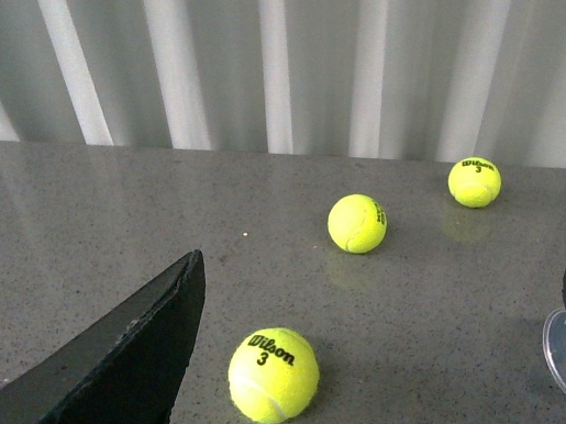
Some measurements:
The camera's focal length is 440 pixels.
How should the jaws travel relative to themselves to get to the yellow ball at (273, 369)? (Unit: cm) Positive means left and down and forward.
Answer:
[+5.7, +20.6, +12.5]
